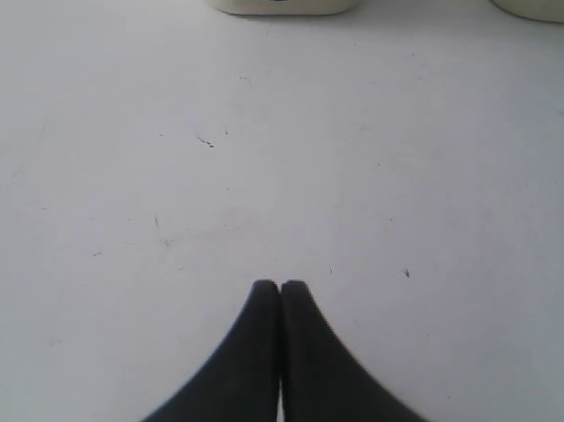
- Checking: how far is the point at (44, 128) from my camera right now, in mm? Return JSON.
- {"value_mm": 305}
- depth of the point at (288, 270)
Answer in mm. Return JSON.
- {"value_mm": 251}
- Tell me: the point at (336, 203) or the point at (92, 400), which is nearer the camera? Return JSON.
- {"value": "point at (92, 400)"}
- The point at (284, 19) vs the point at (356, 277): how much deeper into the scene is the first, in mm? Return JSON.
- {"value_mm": 171}
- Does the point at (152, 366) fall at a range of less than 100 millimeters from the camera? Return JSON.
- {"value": false}
